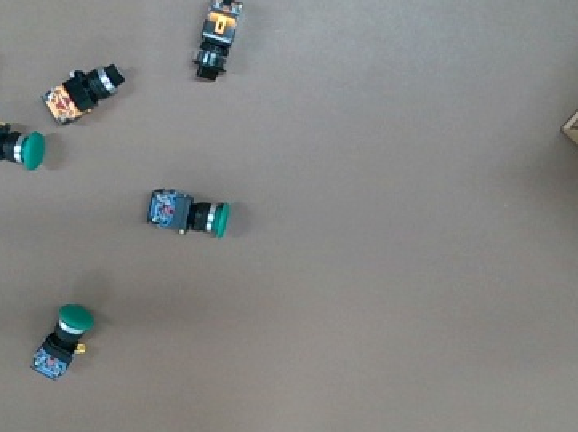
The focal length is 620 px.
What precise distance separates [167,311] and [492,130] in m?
0.387

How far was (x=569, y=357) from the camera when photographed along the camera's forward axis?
696 mm

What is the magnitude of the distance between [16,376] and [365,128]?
0.466m

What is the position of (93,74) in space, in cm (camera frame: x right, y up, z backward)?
(-18.9, 13.7, -59.1)

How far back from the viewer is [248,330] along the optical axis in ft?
2.201

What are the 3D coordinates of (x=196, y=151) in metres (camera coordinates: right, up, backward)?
(-0.095, 0.066, -0.631)

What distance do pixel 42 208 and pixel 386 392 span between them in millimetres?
424

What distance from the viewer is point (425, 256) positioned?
2.182 ft

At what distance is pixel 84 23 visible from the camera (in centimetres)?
60.0

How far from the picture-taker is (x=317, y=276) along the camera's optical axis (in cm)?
66.3

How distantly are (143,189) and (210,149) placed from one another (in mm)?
81

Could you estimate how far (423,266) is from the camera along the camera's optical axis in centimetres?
66.7

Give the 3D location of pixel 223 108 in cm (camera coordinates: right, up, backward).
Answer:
(-6.7, 10.8, -62.4)

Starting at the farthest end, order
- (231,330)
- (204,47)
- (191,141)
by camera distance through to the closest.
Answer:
(231,330) > (191,141) > (204,47)

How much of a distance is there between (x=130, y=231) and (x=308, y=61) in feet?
0.825

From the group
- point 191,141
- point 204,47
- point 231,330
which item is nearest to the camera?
point 204,47

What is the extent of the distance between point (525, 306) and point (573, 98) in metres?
0.222

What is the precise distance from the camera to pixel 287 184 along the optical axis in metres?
0.643

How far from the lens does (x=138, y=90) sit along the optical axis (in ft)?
2.020

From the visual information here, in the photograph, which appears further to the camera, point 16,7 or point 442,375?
point 442,375

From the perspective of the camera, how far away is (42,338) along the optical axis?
659 mm

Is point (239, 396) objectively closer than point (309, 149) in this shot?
No
